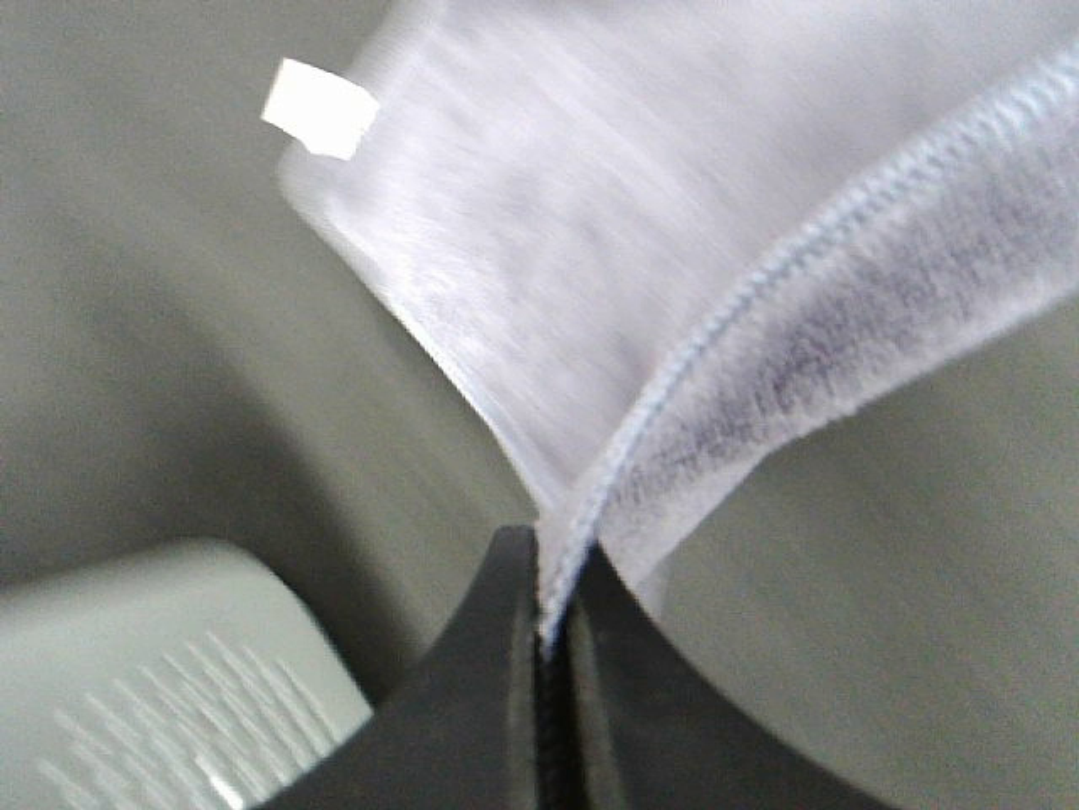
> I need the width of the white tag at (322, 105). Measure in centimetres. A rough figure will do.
3 centimetres
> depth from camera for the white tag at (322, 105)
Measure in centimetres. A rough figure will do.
32 centimetres
